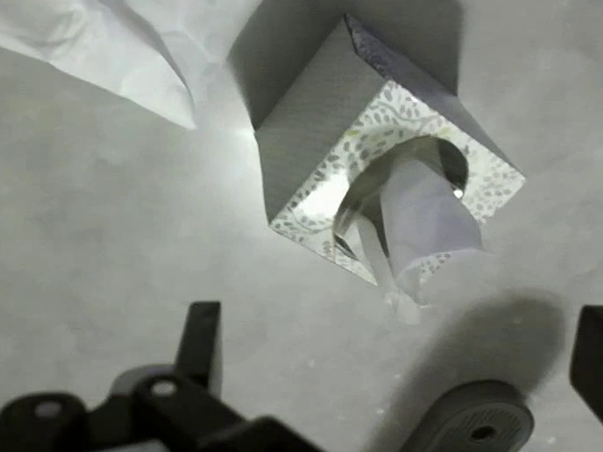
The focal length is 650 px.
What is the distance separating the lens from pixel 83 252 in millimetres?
546

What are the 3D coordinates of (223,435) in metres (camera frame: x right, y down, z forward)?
(-0.011, 0.030, 0.093)

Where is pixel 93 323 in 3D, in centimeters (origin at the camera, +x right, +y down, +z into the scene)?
(-19.2, 9.1, 59.1)

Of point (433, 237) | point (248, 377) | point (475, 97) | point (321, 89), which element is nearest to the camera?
point (433, 237)

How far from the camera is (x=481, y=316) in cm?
64.0

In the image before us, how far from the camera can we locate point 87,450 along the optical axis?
105 millimetres

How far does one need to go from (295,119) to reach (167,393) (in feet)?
1.11

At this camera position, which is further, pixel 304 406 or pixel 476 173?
pixel 304 406

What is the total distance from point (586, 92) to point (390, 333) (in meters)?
0.28

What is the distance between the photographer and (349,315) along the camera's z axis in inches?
24.39

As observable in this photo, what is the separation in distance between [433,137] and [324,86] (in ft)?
0.29

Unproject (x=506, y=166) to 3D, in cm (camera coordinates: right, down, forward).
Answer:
(11.9, -3.5, 38.5)

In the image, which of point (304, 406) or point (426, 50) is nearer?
point (426, 50)

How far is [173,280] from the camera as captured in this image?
0.57 m

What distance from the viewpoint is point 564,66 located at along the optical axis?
1.650 ft

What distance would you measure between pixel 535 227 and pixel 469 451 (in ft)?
0.90

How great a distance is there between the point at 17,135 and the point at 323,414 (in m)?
0.42

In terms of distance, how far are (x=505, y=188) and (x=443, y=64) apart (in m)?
0.14

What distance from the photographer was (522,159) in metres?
0.55

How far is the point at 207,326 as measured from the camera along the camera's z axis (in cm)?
14.0

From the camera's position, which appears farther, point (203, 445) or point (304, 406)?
point (304, 406)

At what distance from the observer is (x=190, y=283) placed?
57.8 cm

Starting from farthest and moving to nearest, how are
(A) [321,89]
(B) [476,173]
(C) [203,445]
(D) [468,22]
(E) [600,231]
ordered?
1. (E) [600,231]
2. (D) [468,22]
3. (A) [321,89]
4. (B) [476,173]
5. (C) [203,445]
